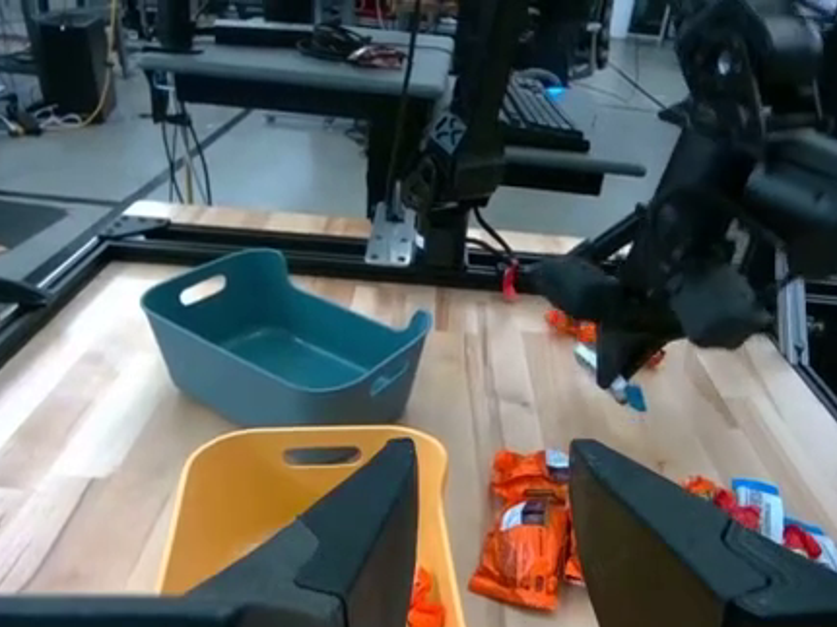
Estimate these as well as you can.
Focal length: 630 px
- What two moves in the plane perpendicular to the gripper's axis would put the TCP in line with the orange bin @ (245, 494), in centimetres? Answer in a sentence.
- The lateral and vertical move bringing the gripper in line with the orange bin @ (245, 494) is 12.5 centimeters to the left and 14.8 centimeters down.
- how far forward along the tool axis is the orange bin @ (245, 494) relative to the finger tips
Answer in centimetres. Answer in a sentence.
- The fingertips would draw level with the orange bin @ (245, 494) after a forward move of 22.4 centimeters.
